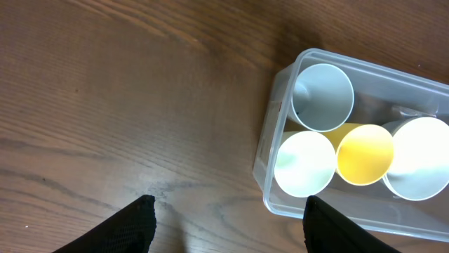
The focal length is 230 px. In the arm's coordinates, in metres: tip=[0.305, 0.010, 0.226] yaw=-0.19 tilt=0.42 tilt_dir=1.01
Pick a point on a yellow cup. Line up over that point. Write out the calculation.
Yellow cup: at (362, 141)
Spot straight below the gripper: (200, 138)
Offset right in the image ≈ 0.196 m
Offset up in the image ≈ 0.004 m
Image right, in the arm's axes = (cos(yaw), sin(yaw)) = (cos(-0.19), sin(-0.19)) = (0.982, -0.189)
Image up, in the arm's axes = (-sin(yaw), cos(yaw)) = (0.189, 0.982)
Move = offset right * image right + offset up * image up = 0.196 * (0.982, -0.189) + 0.004 * (0.189, 0.982) = (0.193, -0.033) m
New position = tip + move = (0.305, 0.010) + (0.193, -0.033) = (0.498, -0.023) m
Length of the move = sqrt(0.193^2 + (-0.033)^2) = 0.196 m
Lined up to begin with (within 0.02 m)? 0.196 >= 0.02, so no
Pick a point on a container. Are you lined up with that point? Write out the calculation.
Container: at (398, 95)
Spot straight below the gripper: (200, 138)
Offset right in the image ≈ 0.283 m
Offset up in the image ≈ 0.065 m
Image right, in the arm's axes = (cos(yaw), sin(yaw)) = (cos(-0.19), sin(-0.19)) = (0.982, -0.189)
Image up, in the arm's axes = (-sin(yaw), cos(yaw)) = (0.189, 0.982)
Move = offset right * image right + offset up * image up = 0.283 * (0.982, -0.189) + 0.065 * (0.189, 0.982) = (0.290, 0.010) m
New position = tip + move = (0.305, 0.010) + (0.290, 0.010) = (0.595, 0.020) m
Length of the move = sqrt(0.290^2 + 0.010^2) = 0.290 m
Lined up (within 0.02 m)? 0.290 >= 0.02, so no
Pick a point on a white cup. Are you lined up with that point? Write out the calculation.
White cup: at (415, 179)
Spot straight below the gripper: (200, 138)
Offset right in the image ≈ 0.319 m
Offset up in the image ≈ -0.059 m
Image right, in the arm's axes = (cos(yaw), sin(yaw)) = (cos(-0.19), sin(-0.19)) = (0.982, -0.189)
Image up, in the arm's axes = (-sin(yaw), cos(yaw)) = (0.189, 0.982)
Move = offset right * image right + offset up * image up = 0.319 * (0.982, -0.189) + (-0.059) * (0.189, 0.982) = (0.302, -0.118) m
New position = tip + move = (0.305, 0.010) + (0.302, -0.118) = (0.607, -0.108) m
Length of the move = sqrt(0.302^2 + (-0.118)^2) = 0.324 m
Lined up (within 0.02 m)? 0.324 >= 0.02, so no
